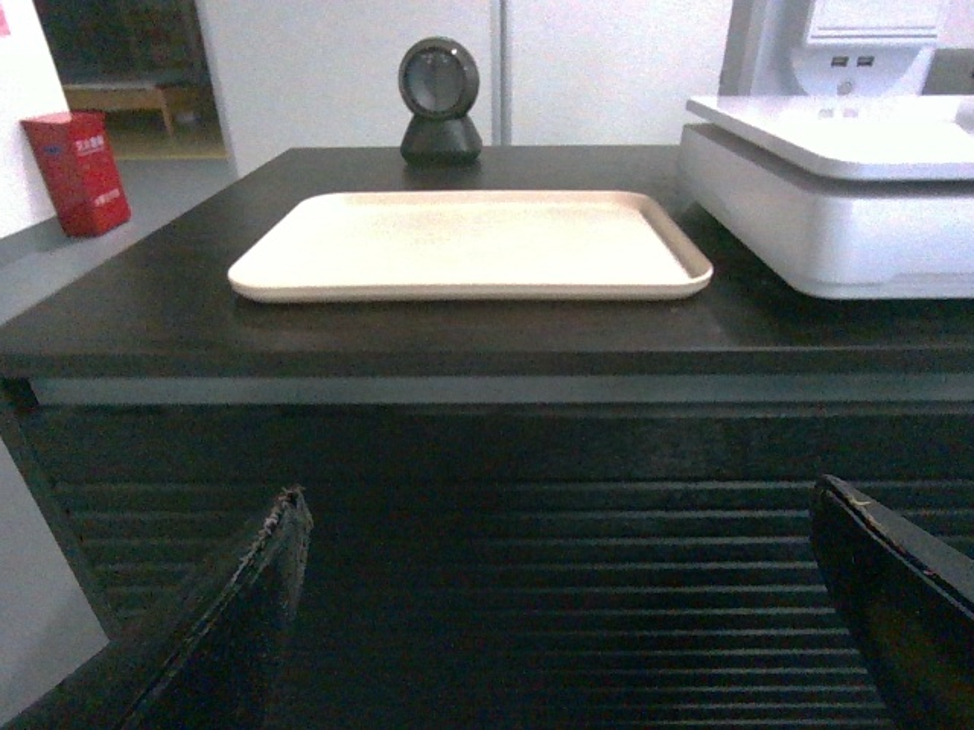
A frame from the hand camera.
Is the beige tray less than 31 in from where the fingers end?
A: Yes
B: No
A
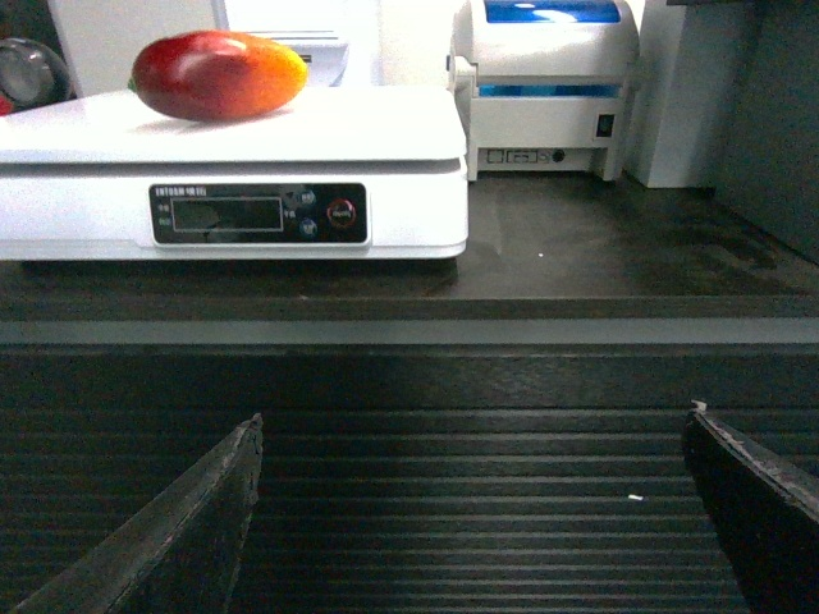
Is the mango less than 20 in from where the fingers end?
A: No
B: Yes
B
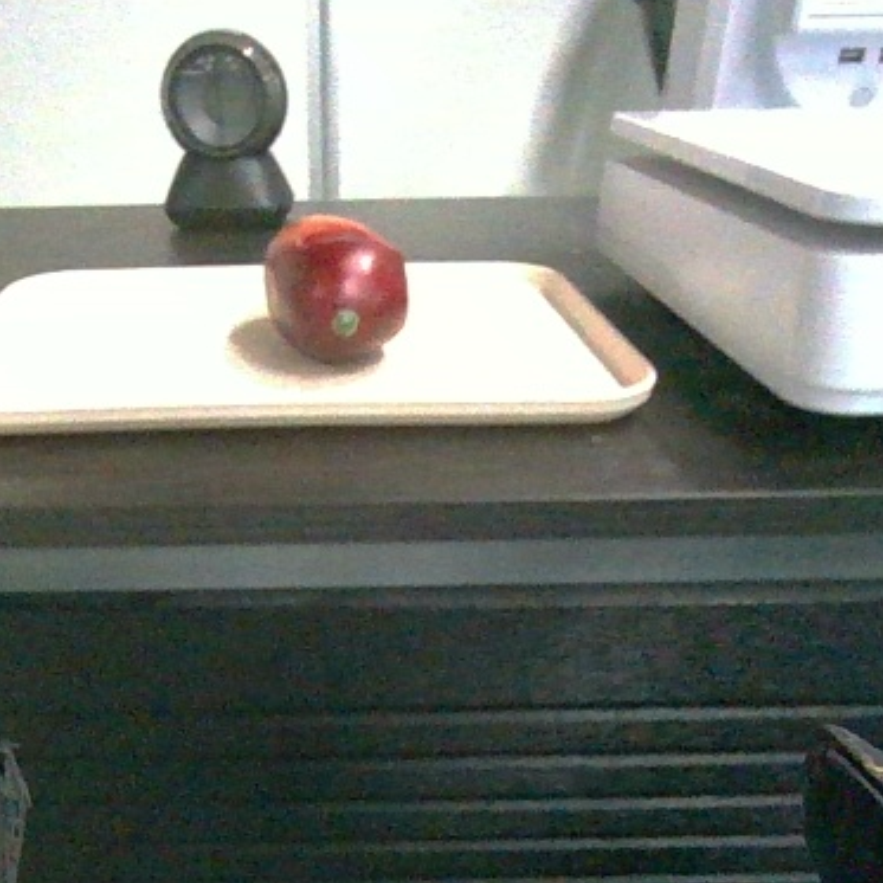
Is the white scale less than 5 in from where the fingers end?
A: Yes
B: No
B
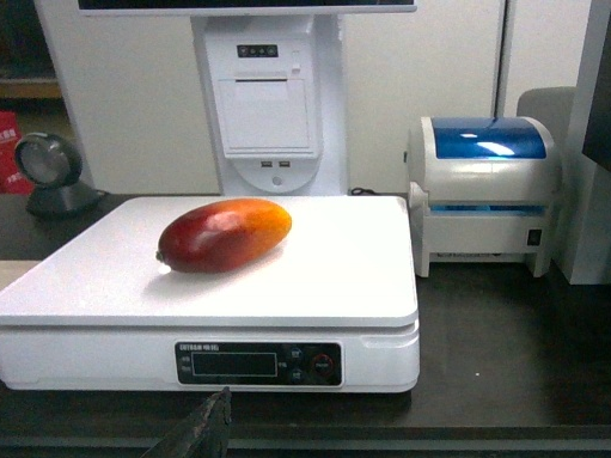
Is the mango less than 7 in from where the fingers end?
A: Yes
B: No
B
